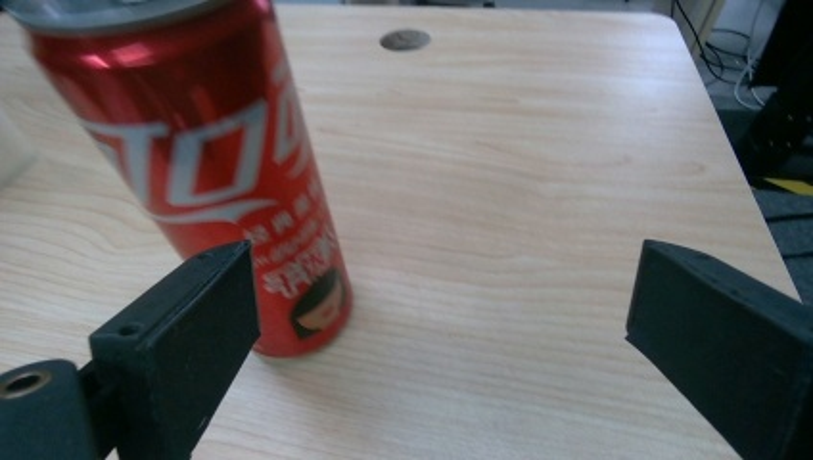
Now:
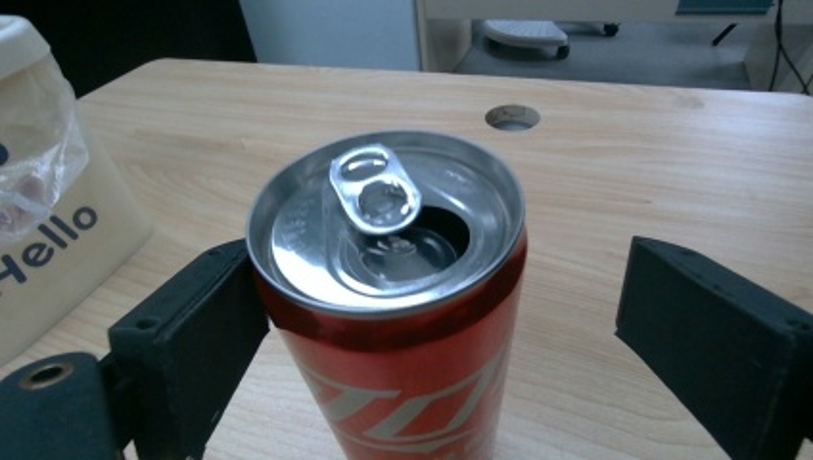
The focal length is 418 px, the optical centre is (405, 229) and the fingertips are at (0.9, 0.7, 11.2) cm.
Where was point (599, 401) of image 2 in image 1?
[452, 250]
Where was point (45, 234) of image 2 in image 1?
out of view
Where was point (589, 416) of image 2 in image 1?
[443, 262]
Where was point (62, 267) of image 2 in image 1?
out of view
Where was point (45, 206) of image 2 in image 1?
out of view
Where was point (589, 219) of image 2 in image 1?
[463, 117]
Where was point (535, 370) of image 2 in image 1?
[401, 233]
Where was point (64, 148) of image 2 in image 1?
out of view
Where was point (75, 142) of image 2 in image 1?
out of view
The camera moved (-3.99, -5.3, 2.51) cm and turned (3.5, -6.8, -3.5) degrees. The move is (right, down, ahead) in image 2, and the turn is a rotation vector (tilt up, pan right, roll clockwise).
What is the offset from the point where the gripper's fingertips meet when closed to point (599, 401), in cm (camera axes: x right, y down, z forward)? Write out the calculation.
Match in image 1: (452, 250)
Lens distortion: small
With the camera's turn undone = (452, 250) rotated by (-3.5, 6.8, 3.5) degrees = (501, 281)
Disparity in y = 281 - 401 = -120 px
Pixels from centre = 281 - 229 = 52 px
Depth = (focal length · move down - pixels from centre · move ahead) / disparity = (418 · (-5.3) - 52 · 2.51) / (-120) = (-2215.4 - 130.52) / (-120) = -2345.92 / (-120) = 19.5 cm
Right of the camera = (x - centre x) · depth / focal length = (599 - 405) · 19.5 / 418 = 9.1 cm
Down from the camera = (y - centre y) · depth / focal length = (401 - 229) · 19.5 / 418 = 8.0 cm
Offset = (right, down, depth) - fingertips = (9.1, 8.0, 19.5) - (0.9, 0.7, 11.2) = (8.2, 7.3, 8.3) cm
Between the fingers? no
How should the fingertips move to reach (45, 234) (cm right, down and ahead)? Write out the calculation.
Match in image 1: out of view, so can't triangulate
Estimated depth ≈ 24.4 cm
Right of the camera ≈ -21.3 cm
Down from the camera ≈ 0.3 cm
Offset = (right, down, depth) - fingertips = (-21.3, 0.3, 24.4) - (0.9, 0.7, 11.2) = (-22.2, -0.4, 13.2) cm
Between the fingers? no
